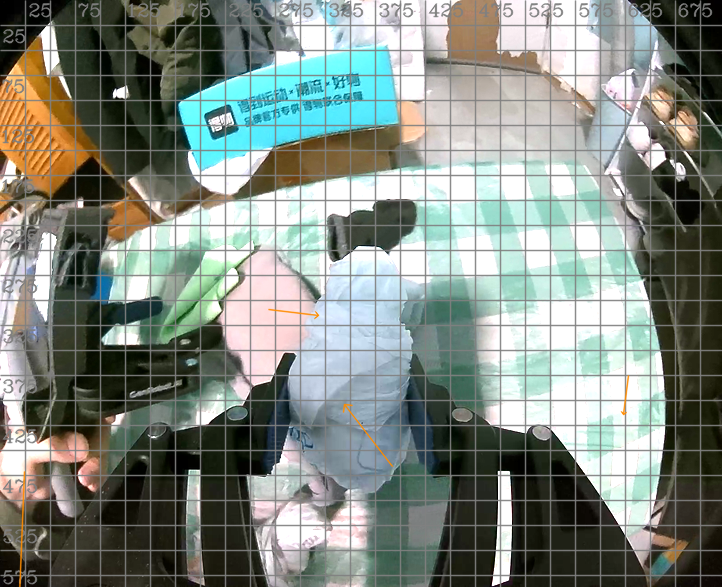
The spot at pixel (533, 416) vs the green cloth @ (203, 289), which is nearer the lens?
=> The spot at pixel (533, 416)
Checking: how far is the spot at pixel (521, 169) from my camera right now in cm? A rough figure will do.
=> 22 cm
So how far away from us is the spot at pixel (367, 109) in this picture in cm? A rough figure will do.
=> 35 cm
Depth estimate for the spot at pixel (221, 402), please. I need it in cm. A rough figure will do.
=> 21 cm
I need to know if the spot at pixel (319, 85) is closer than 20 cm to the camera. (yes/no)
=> No
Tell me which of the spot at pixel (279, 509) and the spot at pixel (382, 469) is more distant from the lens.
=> The spot at pixel (279, 509)
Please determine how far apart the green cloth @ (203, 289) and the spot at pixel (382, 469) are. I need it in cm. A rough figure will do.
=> 19 cm
